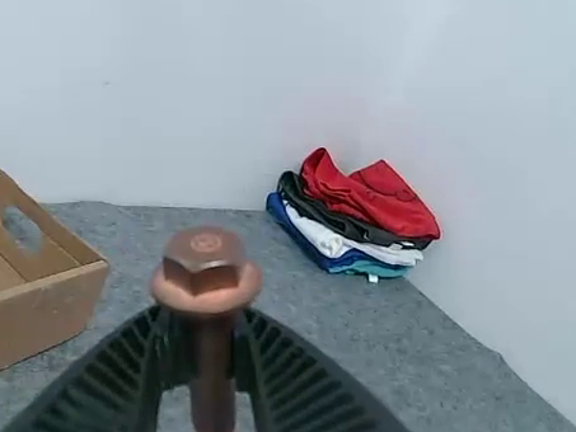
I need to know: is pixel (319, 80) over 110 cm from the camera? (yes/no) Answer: no
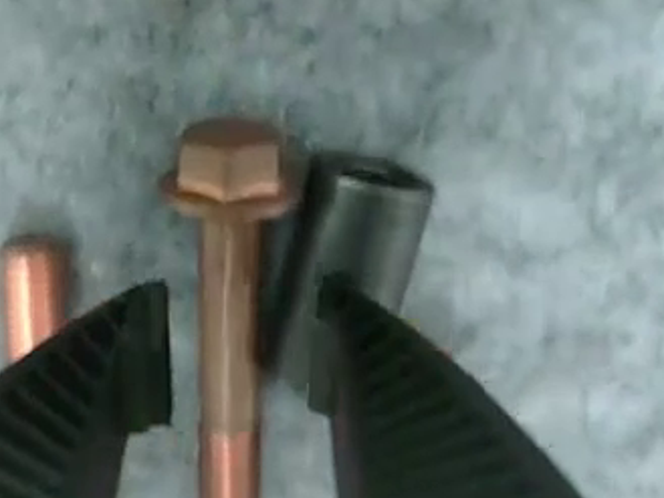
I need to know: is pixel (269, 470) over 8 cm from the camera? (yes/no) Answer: yes
